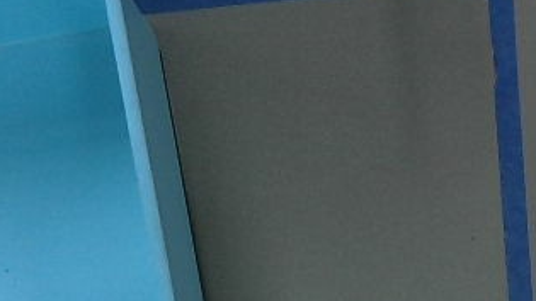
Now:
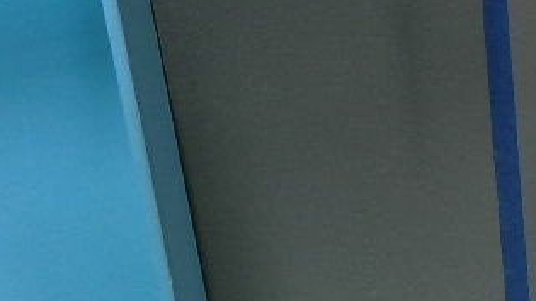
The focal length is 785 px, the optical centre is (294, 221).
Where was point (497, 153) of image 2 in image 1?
[506, 236]
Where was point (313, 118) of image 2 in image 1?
[324, 198]
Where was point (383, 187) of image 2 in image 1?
[393, 267]
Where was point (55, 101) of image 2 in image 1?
[67, 178]
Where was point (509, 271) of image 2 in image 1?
out of view
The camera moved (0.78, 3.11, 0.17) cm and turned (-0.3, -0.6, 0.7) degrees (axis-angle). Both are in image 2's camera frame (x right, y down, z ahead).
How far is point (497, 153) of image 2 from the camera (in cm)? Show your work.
Match in image 1: (506, 236)
Lens distortion: small
With the camera's turn undone = (506, 236) rotated by (0.3, 0.6, -0.7) degrees = (515, 229)
Disparity in y = 229 − 153 = 76 px
Pixels from centre = 229 − 221 = 8 px
Depth = (focal length × move down − pixels from centre × move ahead) / disparity = (785 × 3.11 − 8 × 0.17) / 76 = (2441.35 − 1.36) / 76 = 2439.99 / 76 = 32.1 cm
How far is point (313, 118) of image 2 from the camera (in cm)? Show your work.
Match in image 1: (324, 198)
Lens distortion: small
With the camera's turn undone = (324, 198) rotated by (0.3, 0.6, -0.7) degrees = (332, 193)
Disparity in y = 193 − 118 = 75 px
Pixels from centre = 193 − 221 = -28 px
Depth = (focal length × move down − pixels from centre × move ahead) / disparity = (785 × 3.11 − (-28) × 0.17) / 75 = (2441.35 − (-4.76)) / 75 = 2446.11 / 75 = 32.6 cm
